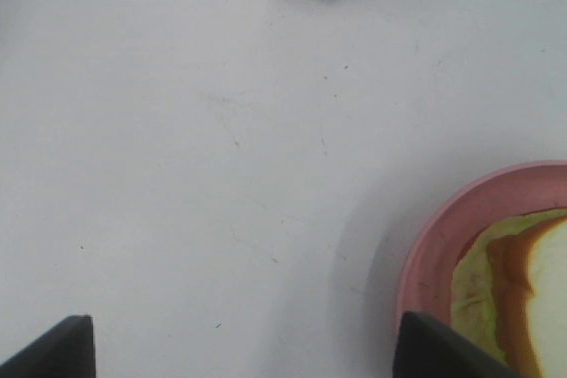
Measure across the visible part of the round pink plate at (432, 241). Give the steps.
True size: about 13.2 cm
Edge pixels: (395, 314), (549, 162)
Size in pixels = sqrt((549 - 395)^2 + (314 - 162)^2) = 216 px
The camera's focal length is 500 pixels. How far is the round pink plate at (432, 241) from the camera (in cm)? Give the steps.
Distance = focal length * true size / size in pixels = 500 * 13.2 / 216 = 30.6 cm
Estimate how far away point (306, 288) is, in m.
0.32
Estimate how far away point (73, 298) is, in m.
0.32
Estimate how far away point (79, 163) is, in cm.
33.2
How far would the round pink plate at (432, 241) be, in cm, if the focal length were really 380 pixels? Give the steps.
Distance = focal length * true size / size in pixels = 380 * 13.2 / 216 = 23.2 cm
